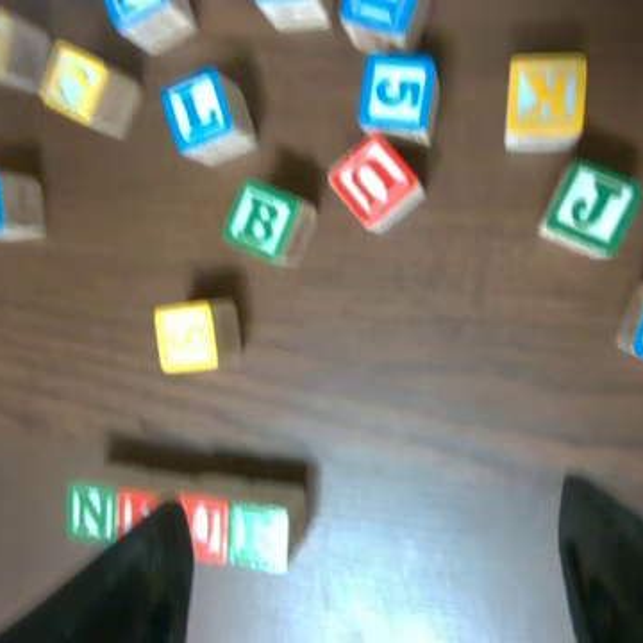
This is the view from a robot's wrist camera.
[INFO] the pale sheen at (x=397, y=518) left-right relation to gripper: Right.
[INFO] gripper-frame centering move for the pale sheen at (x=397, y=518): Right: 20 millimeters, then down: 142 millimeters.
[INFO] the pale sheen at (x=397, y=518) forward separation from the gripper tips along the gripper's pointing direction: 152 millimeters.
